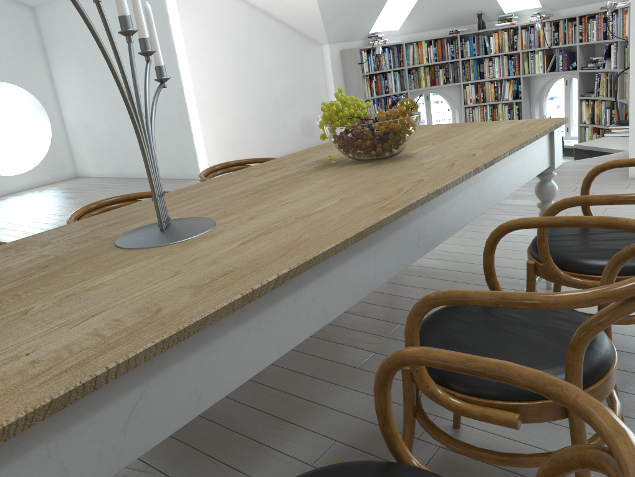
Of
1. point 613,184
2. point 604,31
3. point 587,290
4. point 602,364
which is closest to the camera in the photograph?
point 587,290

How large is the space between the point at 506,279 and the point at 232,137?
504 cm

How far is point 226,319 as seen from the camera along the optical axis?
1008 mm

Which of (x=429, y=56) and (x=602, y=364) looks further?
(x=429, y=56)

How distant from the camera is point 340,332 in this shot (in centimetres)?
253

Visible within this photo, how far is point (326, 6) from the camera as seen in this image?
716cm

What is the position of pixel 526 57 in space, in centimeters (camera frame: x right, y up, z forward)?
(329, 285, 859)

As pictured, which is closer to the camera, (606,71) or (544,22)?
(606,71)

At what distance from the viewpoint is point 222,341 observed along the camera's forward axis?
1005 millimetres

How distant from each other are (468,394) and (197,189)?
1.23m

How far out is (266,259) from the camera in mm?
1147

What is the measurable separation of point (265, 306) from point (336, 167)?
105cm

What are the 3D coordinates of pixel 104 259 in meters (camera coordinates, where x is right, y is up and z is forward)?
(-0.51, -0.05, 1.31)

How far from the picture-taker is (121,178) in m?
8.11

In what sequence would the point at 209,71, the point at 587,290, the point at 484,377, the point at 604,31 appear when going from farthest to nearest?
1. the point at 604,31
2. the point at 209,71
3. the point at 587,290
4. the point at 484,377

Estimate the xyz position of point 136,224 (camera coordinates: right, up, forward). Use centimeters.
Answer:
(-53, 4, 162)

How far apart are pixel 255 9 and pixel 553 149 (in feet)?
19.2

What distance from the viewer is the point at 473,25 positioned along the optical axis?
904 cm

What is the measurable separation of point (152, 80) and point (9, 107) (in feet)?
31.9

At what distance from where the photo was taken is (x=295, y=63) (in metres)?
7.96

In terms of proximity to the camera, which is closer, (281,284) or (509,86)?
(281,284)

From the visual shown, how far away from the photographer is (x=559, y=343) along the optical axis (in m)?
1.26

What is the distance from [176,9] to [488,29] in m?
4.99
